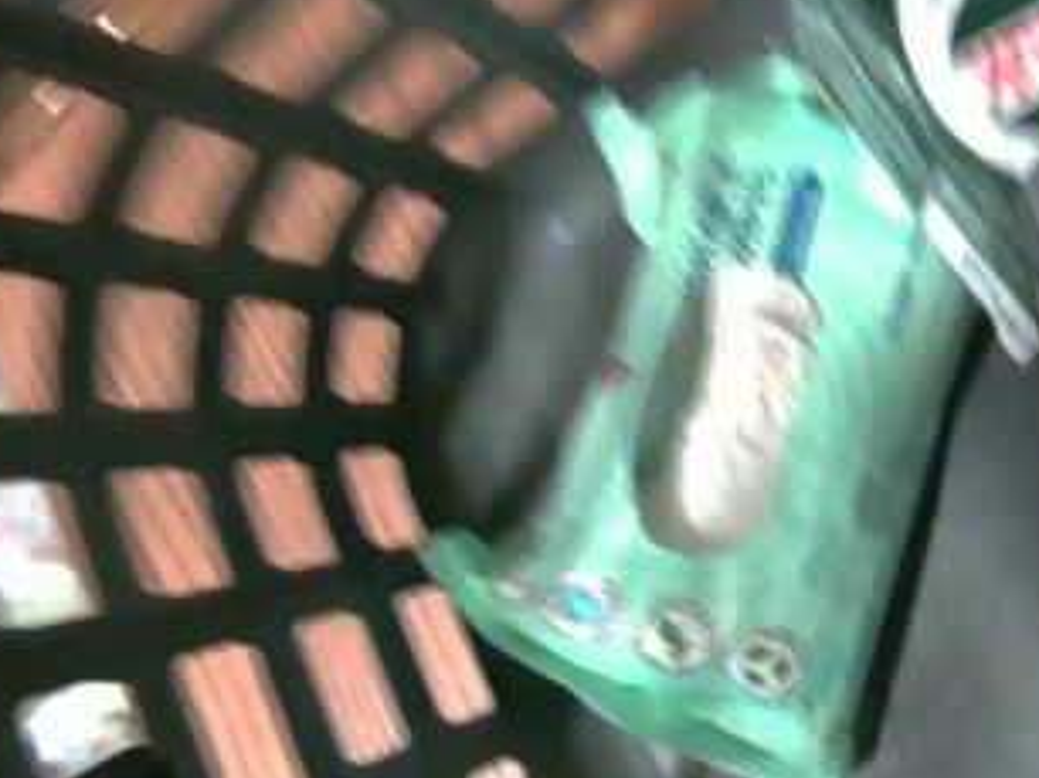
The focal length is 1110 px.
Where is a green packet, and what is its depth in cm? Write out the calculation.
Pixel: (680, 589)
Edge pixels: (615, 719), (836, 120)
Apparent size = √((836 − 615)² + (719 − 120)²) = 638 px
Physical size ≈ 9.7 cm
Depth = focal length × physical size / apparent size = 1110 × 9.7 / 638 = 16.9 cm
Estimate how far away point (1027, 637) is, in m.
0.180
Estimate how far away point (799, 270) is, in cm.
16.0
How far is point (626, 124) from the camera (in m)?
0.171
